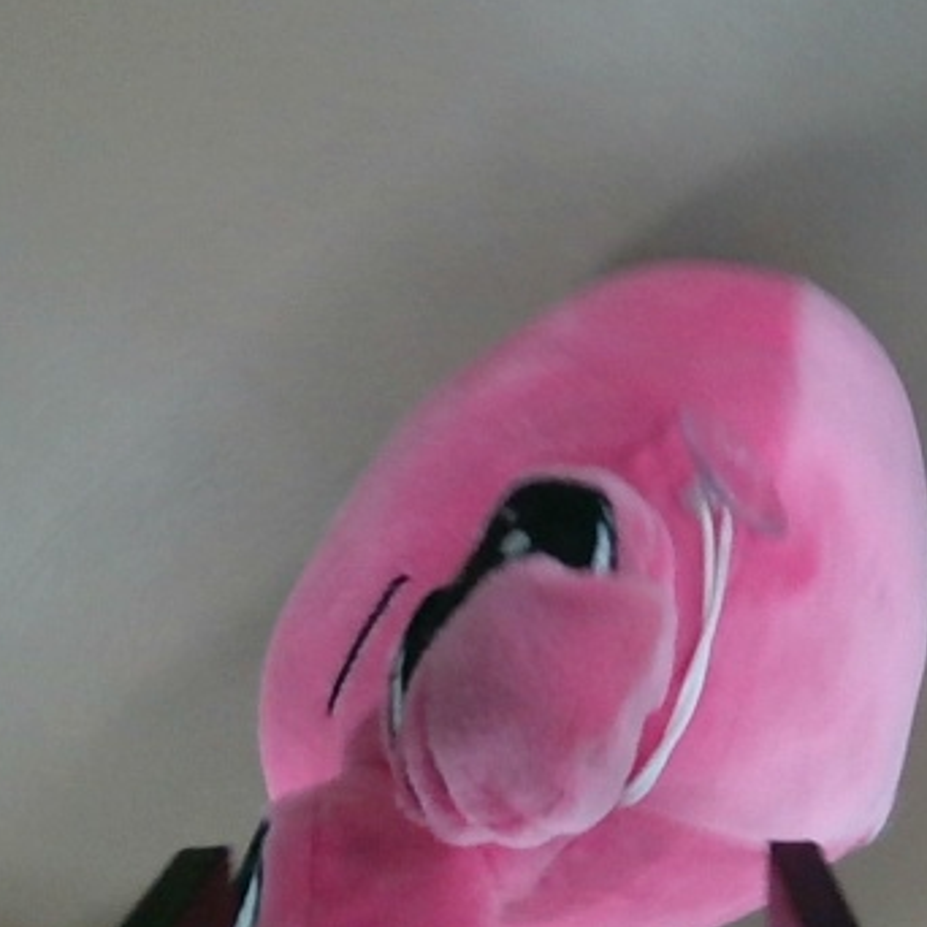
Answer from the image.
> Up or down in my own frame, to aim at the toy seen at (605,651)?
up
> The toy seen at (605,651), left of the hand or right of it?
right
